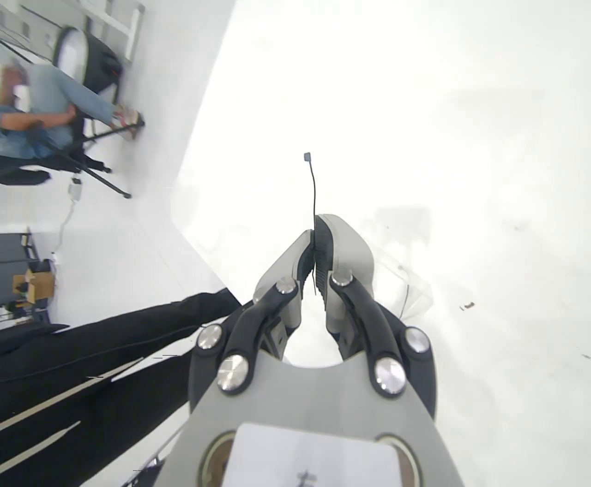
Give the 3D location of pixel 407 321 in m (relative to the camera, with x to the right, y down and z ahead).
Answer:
(0.096, 0.096, 0.210)

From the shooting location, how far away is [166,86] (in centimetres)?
159.8

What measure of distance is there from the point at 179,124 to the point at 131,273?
145.8cm

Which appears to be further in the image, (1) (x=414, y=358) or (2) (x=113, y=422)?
(2) (x=113, y=422)

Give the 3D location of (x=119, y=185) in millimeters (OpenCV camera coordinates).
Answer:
(-1892, -418, 2010)

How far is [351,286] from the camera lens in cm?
8.0

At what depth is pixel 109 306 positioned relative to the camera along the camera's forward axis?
219.4cm

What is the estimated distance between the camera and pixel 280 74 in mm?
275

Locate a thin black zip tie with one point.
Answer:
[314,189]

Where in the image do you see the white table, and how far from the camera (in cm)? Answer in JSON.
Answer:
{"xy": [416, 115], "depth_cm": 20.0}

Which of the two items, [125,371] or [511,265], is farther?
[125,371]

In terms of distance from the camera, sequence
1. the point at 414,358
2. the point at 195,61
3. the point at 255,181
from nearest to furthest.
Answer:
the point at 414,358 → the point at 255,181 → the point at 195,61

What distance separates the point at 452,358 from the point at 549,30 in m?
0.28

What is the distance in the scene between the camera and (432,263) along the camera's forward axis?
0.647 ft

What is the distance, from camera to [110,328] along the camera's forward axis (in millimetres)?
602

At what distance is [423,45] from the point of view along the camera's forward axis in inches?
7.71

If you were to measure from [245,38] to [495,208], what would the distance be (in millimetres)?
386

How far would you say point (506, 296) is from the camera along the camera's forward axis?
0.17 m

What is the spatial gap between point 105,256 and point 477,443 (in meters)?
3.12
